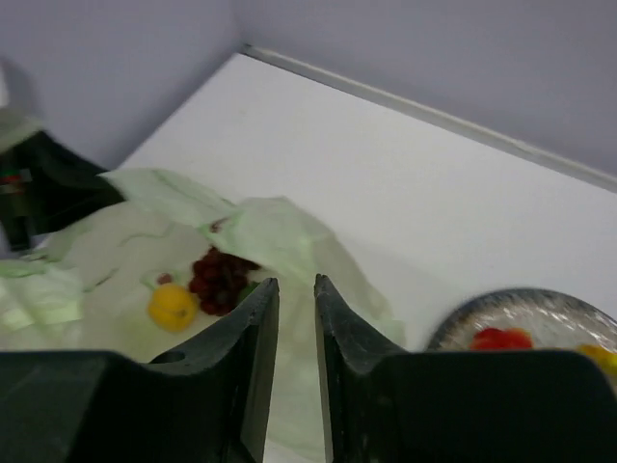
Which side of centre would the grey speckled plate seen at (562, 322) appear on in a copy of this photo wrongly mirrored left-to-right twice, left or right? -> Right.
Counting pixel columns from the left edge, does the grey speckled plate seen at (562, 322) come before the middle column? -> No.
